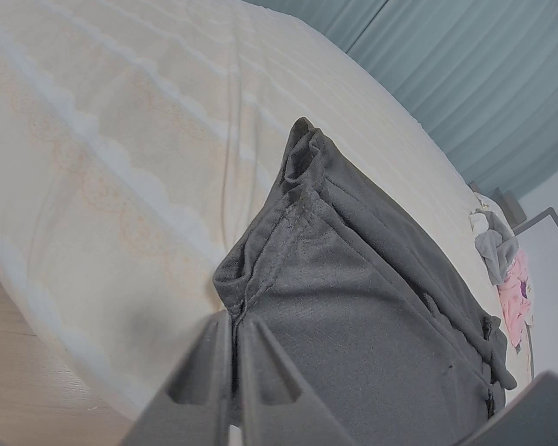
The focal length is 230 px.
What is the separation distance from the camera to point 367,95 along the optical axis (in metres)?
0.56

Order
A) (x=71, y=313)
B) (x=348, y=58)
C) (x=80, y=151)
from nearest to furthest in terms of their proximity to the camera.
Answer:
(x=71, y=313) → (x=80, y=151) → (x=348, y=58)

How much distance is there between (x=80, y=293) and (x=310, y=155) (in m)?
0.16

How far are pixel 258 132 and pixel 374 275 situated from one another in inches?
5.50

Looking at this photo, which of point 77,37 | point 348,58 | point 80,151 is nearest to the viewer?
point 80,151

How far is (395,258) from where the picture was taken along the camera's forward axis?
172 millimetres

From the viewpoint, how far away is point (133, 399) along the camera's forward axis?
0.06m

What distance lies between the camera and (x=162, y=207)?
10.1 centimetres

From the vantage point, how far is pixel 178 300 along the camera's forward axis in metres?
0.09

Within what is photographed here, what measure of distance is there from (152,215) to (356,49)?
5.496ft

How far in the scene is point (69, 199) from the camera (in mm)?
74

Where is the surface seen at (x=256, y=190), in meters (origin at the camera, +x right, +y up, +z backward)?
(-0.014, 0.021, -0.144)

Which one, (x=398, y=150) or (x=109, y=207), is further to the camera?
(x=398, y=150)

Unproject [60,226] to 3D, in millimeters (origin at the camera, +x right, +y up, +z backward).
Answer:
(-91, -4, -68)

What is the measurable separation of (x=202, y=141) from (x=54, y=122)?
9.3 centimetres

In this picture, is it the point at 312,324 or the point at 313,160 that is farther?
the point at 313,160

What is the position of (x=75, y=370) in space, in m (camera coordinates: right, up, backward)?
(-0.071, -0.058, -0.054)

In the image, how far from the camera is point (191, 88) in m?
0.15

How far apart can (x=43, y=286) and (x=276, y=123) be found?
0.21 meters

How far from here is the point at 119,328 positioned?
2.78 inches

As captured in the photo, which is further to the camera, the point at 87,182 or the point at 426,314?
the point at 426,314

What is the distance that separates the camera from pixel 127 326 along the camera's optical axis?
7.3 centimetres

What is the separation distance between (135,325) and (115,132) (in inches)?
4.03
